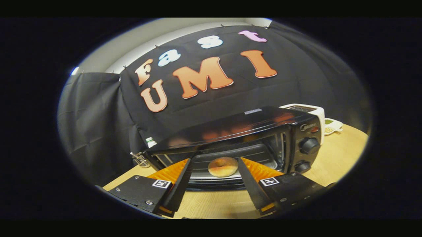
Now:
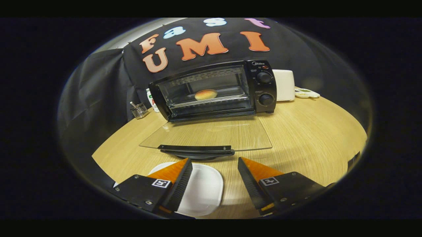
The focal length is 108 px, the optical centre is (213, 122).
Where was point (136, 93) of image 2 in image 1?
[139, 134]
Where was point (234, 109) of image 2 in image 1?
hidden
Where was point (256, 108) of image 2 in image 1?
hidden
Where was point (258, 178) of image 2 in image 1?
on the gripper
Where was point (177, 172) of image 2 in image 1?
on the gripper
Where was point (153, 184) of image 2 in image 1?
on the gripper
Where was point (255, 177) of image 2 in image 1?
on the gripper
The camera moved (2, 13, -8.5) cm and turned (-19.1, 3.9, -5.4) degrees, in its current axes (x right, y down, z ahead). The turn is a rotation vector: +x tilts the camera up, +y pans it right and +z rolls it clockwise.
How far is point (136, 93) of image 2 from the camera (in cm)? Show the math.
Same point in image 1: (139, 134)
Lens distortion: too large to triangulate
Estimated depth ~ 105.4 cm
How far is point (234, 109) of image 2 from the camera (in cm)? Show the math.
Same point in image 1: hidden, so can't triangulate
Estimated depth ~ 30.9 cm
